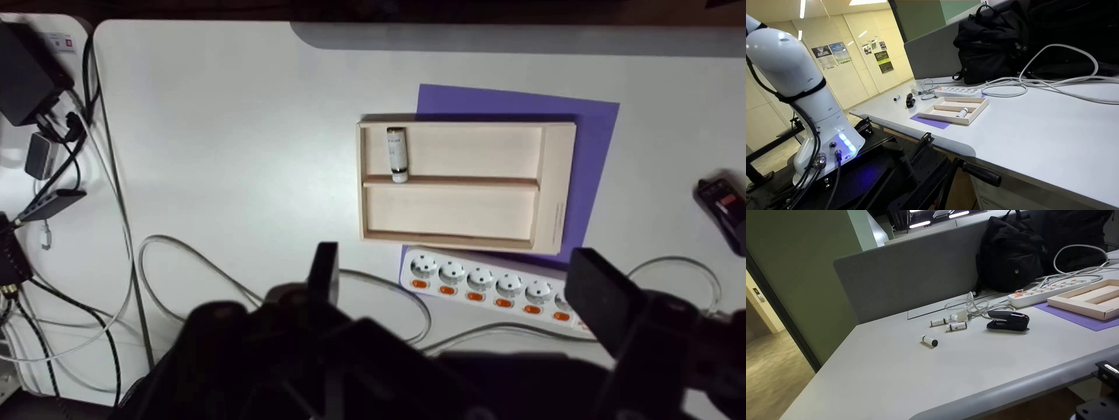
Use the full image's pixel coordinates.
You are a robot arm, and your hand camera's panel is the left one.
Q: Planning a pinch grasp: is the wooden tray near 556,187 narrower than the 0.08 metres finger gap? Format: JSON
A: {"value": false}
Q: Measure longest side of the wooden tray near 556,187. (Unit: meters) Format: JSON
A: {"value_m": 0.294}
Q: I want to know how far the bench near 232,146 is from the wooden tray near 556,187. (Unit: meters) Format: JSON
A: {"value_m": 0.480}
